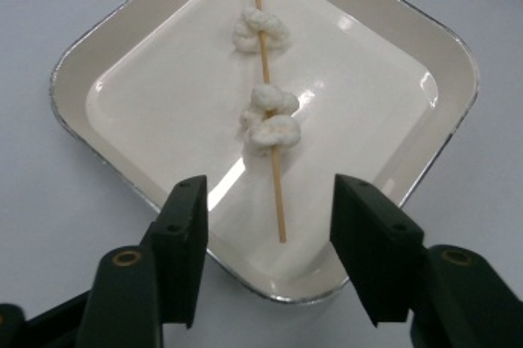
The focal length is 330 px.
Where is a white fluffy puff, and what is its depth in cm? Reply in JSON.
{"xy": [256, 20], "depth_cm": 15.9}
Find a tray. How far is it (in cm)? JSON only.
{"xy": [154, 79], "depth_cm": 15.9}
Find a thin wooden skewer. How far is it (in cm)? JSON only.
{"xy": [265, 64], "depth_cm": 15.8}
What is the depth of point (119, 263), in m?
0.066
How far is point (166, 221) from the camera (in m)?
0.075
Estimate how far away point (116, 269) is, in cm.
6.5
